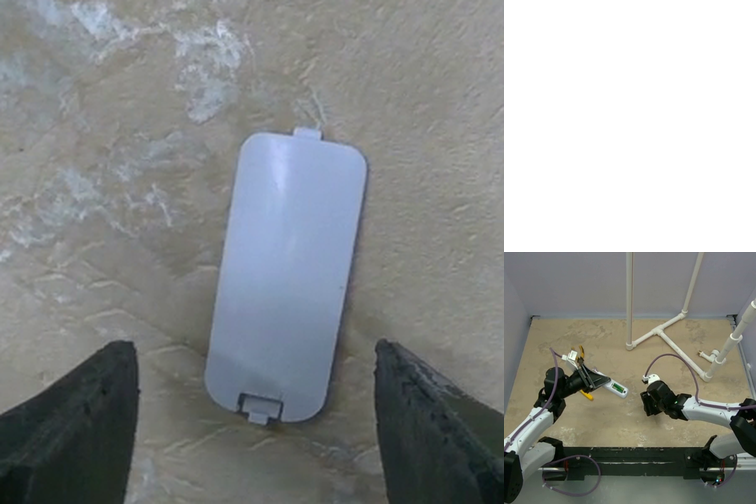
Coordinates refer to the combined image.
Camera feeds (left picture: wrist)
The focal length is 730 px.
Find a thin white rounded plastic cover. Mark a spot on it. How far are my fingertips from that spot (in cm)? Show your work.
Where the fingertips would meet: pixel (255, 361), depth ≈ 14.8 cm
Thin white rounded plastic cover: pixel (287, 263), depth ≈ 15.8 cm
Ahead = object depth − fingertip depth = 15.8 − 14.8 = 1.0 cm
Right of the fingertips ≈ 0.7 cm
Down from the fingertips ≈ -1.9 cm
Total distance = √(ahead² + right² + down²) = √(1.0² + 0.7² + (-1.9)²) = 2.3 cm
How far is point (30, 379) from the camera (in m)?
0.174
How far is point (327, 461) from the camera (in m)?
0.167
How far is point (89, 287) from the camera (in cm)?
16.9
